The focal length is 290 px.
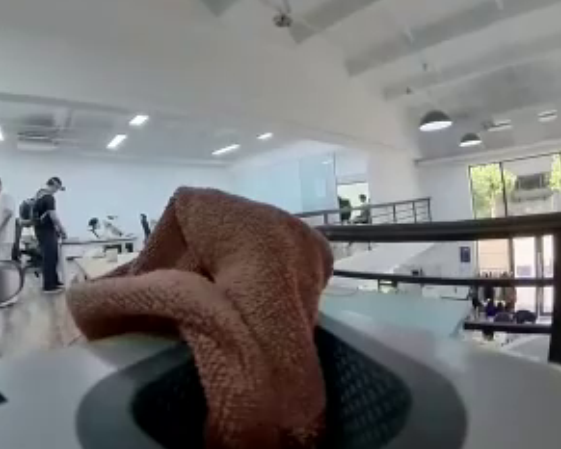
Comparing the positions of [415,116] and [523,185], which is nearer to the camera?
[523,185]

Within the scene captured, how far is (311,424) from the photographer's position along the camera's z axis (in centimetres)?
9.0

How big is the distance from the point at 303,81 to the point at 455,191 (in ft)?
14.108

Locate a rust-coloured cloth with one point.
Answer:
[232,284]

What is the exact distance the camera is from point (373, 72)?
15.711 feet

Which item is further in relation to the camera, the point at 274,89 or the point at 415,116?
the point at 415,116

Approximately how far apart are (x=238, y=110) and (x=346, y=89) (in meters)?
2.467

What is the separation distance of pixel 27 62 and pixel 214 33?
2.160m

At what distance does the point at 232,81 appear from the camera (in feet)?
10.850

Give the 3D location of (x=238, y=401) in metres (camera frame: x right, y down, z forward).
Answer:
(-0.012, 0.054, 0.083)

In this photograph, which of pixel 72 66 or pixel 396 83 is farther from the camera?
pixel 396 83

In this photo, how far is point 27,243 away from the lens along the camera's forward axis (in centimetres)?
391.9

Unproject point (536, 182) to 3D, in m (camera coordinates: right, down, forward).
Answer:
(5.133, -0.644, 4.715)

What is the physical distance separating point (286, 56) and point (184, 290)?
4.574 metres

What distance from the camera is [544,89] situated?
156.68 inches

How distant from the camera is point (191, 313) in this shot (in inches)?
3.33

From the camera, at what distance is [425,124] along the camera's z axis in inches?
156.69

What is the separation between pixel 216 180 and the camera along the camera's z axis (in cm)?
656.3
